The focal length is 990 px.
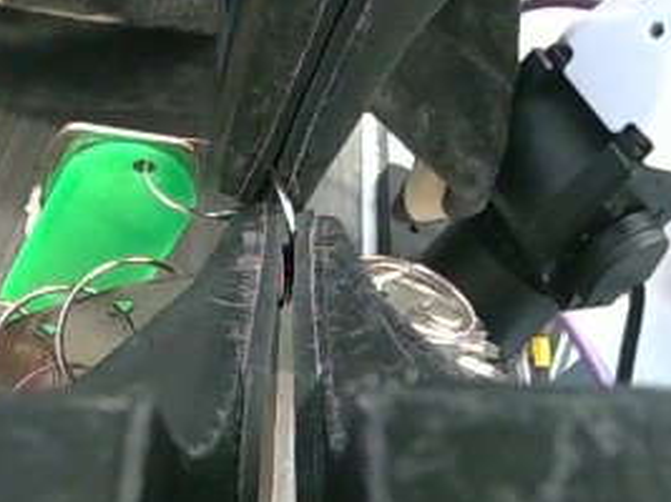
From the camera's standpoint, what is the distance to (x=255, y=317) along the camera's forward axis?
0.10m

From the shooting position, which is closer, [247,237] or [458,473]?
[458,473]

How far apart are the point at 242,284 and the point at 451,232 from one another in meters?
0.34

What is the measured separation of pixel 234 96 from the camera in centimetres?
13.4

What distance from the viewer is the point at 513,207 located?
0.39 meters

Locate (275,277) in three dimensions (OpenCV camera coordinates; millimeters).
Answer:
(-7, 3, 114)

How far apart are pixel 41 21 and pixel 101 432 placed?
1.096 feet

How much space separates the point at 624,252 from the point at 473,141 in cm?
7.5

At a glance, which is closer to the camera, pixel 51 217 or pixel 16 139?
pixel 51 217

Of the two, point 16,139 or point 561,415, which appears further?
point 16,139

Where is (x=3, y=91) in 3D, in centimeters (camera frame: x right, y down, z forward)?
(-13.5, -6.5, 39.2)

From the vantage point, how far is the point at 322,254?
0.12 meters

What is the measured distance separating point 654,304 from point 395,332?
543 mm

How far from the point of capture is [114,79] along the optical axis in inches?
14.99

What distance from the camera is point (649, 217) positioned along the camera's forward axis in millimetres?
387

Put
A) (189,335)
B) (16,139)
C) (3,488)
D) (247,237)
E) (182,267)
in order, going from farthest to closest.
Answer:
(16,139)
(182,267)
(247,237)
(189,335)
(3,488)

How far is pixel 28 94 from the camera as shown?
39.3 centimetres

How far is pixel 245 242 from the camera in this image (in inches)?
4.97

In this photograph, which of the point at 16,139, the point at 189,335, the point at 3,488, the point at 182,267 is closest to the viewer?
the point at 3,488

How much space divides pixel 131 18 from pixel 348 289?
9.27 inches

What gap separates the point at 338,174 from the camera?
0.52 m

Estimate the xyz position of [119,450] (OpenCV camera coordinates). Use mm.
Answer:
(-8, 7, 36)

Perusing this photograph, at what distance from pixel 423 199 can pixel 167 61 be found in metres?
0.12
